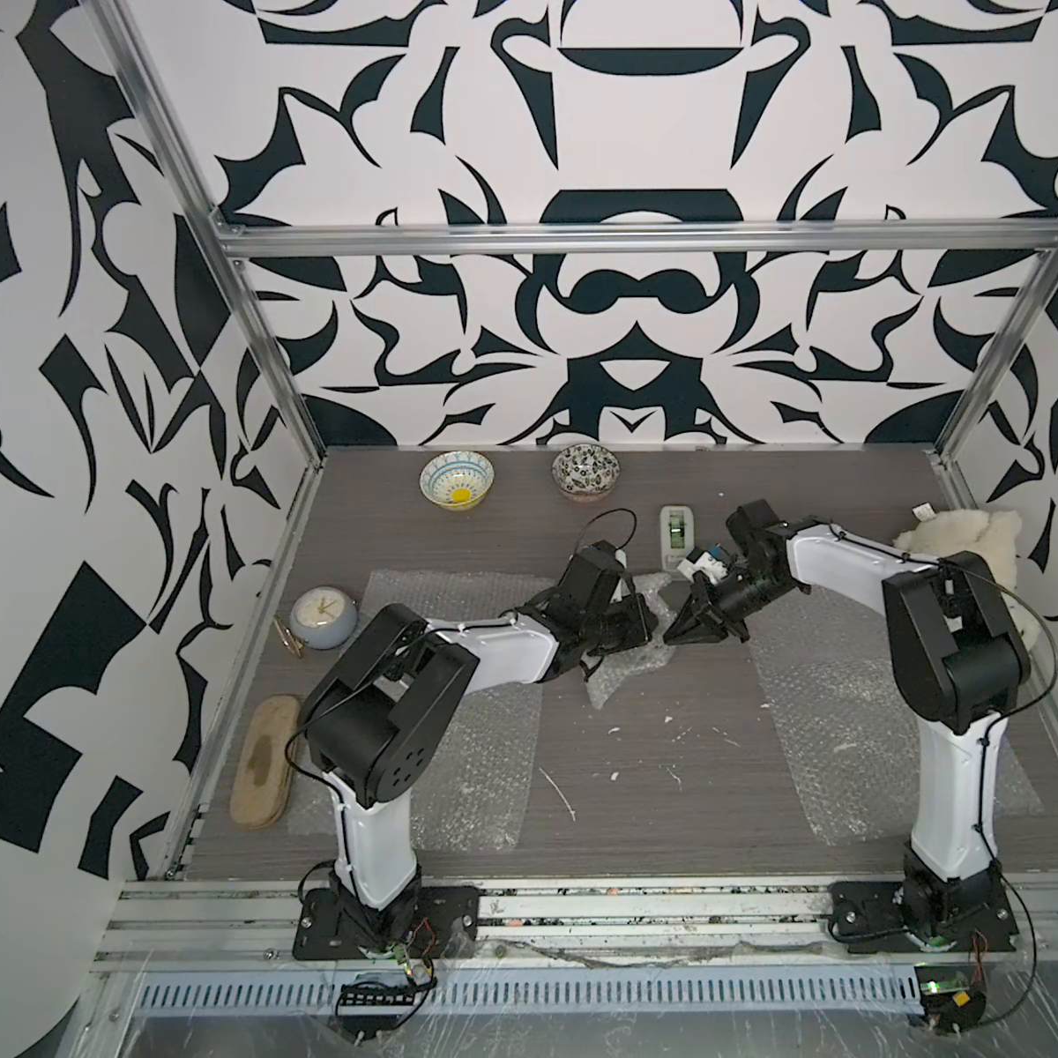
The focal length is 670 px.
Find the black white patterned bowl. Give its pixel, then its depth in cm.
(584, 473), 116.4 cm
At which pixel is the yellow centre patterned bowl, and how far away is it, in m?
(458, 481), 1.163 m
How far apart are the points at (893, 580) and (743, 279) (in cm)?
61.7
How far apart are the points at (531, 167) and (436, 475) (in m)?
0.507
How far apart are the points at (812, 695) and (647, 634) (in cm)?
27.0
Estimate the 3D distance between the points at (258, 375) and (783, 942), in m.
1.099
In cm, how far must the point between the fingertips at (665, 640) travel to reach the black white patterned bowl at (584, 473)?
36.5
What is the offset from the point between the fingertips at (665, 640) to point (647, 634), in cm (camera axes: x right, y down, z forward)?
-3.0, -2.3, -8.0
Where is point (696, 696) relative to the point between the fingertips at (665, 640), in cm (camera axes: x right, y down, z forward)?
4.4, 8.0, 0.9
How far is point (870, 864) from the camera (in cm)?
79.9
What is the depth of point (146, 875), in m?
0.816
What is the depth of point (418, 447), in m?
1.259
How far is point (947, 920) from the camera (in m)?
0.654
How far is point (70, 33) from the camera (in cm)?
71.5
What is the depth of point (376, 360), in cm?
112.4
